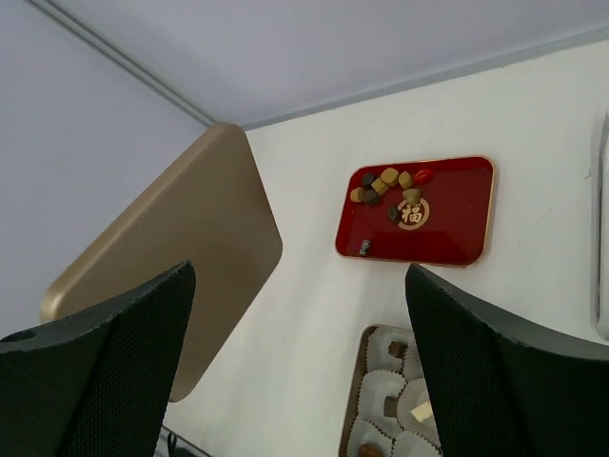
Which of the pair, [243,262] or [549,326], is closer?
[243,262]

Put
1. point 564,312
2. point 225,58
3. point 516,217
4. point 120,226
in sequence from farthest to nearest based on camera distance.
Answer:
point 225,58 > point 516,217 > point 564,312 > point 120,226

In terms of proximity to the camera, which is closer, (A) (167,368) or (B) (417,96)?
(A) (167,368)

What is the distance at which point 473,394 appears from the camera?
0.294ft

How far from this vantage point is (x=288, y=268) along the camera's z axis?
69.7cm

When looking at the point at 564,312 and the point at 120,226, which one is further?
the point at 564,312

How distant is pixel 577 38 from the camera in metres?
0.523

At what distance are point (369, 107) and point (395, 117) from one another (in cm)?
7.1

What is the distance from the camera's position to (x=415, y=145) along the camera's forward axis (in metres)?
0.624

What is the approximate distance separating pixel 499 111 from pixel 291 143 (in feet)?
1.387

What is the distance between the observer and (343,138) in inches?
28.86

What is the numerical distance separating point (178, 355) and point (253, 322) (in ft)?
1.937

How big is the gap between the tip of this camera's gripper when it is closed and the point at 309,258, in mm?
527

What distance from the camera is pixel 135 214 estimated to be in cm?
22.5

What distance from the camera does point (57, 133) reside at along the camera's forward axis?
0.735 meters

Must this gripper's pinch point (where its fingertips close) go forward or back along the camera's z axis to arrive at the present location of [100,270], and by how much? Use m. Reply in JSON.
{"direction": "forward", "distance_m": 0.064}

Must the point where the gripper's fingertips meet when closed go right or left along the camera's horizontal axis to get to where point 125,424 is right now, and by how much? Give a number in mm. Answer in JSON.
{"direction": "left", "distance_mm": 42}

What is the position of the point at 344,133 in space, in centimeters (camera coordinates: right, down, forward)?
(7.7, -18.6, 73.6)

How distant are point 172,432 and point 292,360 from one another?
1.030 ft

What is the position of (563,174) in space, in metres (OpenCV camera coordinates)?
(0.328, -0.068, 0.469)

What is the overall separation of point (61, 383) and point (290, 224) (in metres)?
0.669

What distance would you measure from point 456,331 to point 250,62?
0.760m

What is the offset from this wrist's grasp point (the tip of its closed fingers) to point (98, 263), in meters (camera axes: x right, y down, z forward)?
(-0.116, 0.002, 0.062)

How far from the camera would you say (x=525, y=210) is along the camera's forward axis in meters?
0.481

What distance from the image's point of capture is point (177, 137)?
0.940 meters

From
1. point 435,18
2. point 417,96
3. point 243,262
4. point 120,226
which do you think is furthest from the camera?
point 417,96

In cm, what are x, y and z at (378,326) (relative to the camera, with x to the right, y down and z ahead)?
(9.6, 13.0, 49.2)
